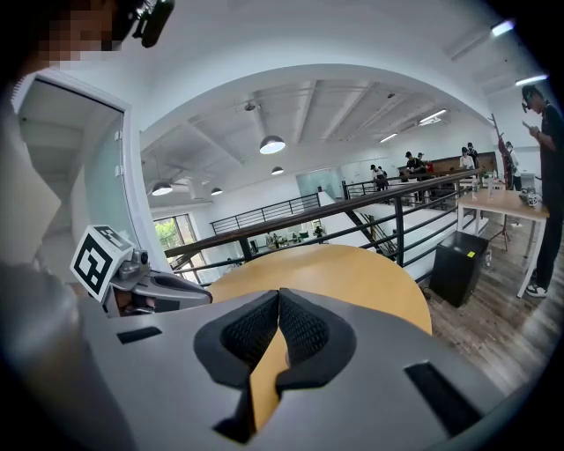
Q1. 37 ft — is the surface at (285, 173) closer than that to the camera?
(A) No
(B) Yes
A1. (B) Yes

Q2. Of the surface at (298, 127) and the surface at (352, 165), which has the smaller depth?
(A) the surface at (298, 127)
(B) the surface at (352, 165)
A2. (A) the surface at (298, 127)

Q3. Which one is more in the foreground, the surface at (354, 138) or the surface at (369, 115)?
(A) the surface at (369, 115)
(B) the surface at (354, 138)
A3. (A) the surface at (369, 115)

Q4. What's the camera depth reading for the surface at (337, 172)?
(A) 2.6 ft
(B) 10.3 ft
(C) 5.2 ft
(D) 20.5 ft
A4. (D) 20.5 ft

